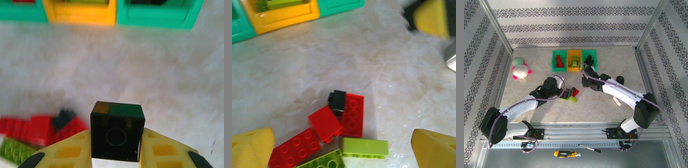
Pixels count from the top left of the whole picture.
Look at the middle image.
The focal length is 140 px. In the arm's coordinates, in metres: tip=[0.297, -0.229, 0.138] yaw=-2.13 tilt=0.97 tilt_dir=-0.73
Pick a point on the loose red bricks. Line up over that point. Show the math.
Loose red bricks: pixel (352, 115)
Going straight down, the gripper lands at: (322, 147)
Error right in the picture ≈ 0.041 m
Error up in the picture ≈ 0.044 m
Picture right, in the arm's axes = (cos(yaw), sin(yaw)) = (cos(-2.13), sin(-2.13)) = (-0.531, -0.848)
Picture up, in the arm's axes = (-sin(yaw), cos(yaw)) = (0.848, -0.531)
Move = error right × picture right + error up × picture up = 0.041 × (-0.531, -0.848) + 0.044 × (0.848, -0.531) = (0.016, -0.058) m
New position = tip + move = (0.297, -0.229) + (0.016, -0.058) = (0.313, -0.287) m
Length of the move = √(0.016² + (-0.058)²) = 0.060 m
Already lined up (within 0.02 m)? 0.060 ≥ 0.02, so no
